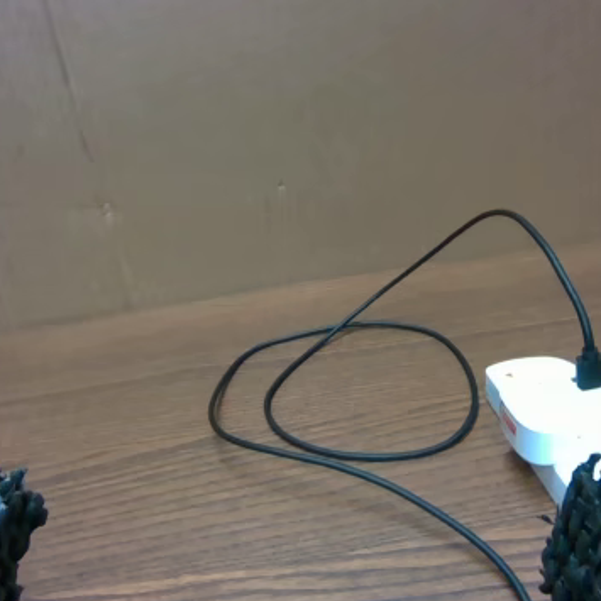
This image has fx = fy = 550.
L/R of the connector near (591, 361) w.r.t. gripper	Right.
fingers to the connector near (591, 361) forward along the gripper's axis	18.4 centimetres.
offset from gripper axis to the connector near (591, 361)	Right: 15.9 centimetres; down: 8.0 centimetres.
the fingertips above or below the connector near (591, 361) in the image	Below.
